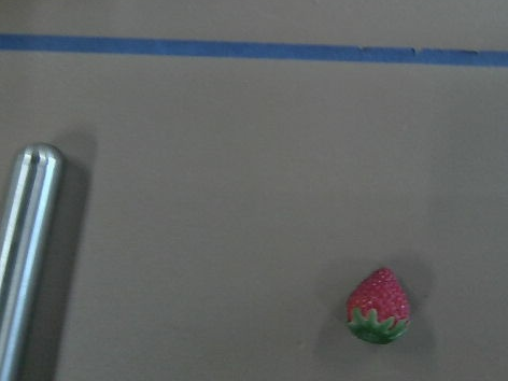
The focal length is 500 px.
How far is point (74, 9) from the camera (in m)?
0.287
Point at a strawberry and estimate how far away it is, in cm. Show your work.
Location: (378, 305)
Opposite edges: (361, 283), (393, 339)
Apparent size = sqrt((393 - 361)^2 + (339 - 283)^2) = 64 px
Real size ≈ 3.0 cm
Distance from the camera = focal length * real size / apparent size = 500 * 3.0 / 64 = 23.4 cm
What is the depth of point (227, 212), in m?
0.270
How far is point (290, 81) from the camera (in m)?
0.284
